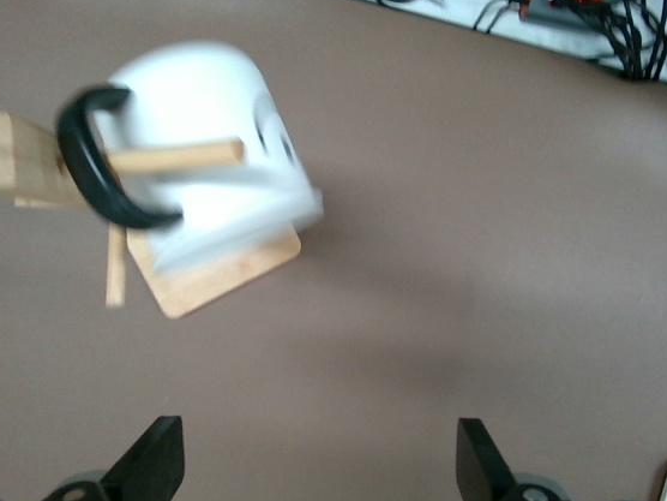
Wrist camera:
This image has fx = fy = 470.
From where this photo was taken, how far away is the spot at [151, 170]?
7.3 inches

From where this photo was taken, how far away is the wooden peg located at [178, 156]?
7.0 inches

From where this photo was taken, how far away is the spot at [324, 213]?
19.9 inches

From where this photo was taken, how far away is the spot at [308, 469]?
19.9 inches

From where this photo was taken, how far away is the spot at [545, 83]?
20.3 inches

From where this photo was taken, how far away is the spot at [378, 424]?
20.1 inches

